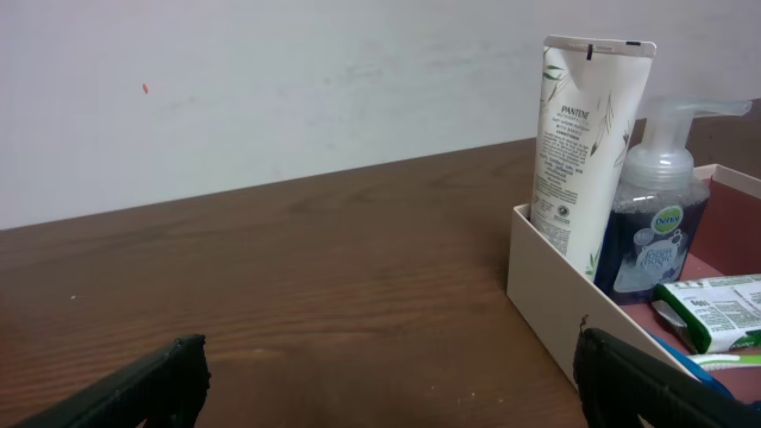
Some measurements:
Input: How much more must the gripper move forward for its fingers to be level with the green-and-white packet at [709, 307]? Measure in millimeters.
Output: Roughly 145 millimeters.
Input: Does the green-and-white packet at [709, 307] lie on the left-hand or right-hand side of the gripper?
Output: Right, I think.
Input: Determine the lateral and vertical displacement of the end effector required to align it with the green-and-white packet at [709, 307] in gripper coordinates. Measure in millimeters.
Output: Move the gripper 232 millimeters to the right and 106 millimeters down.
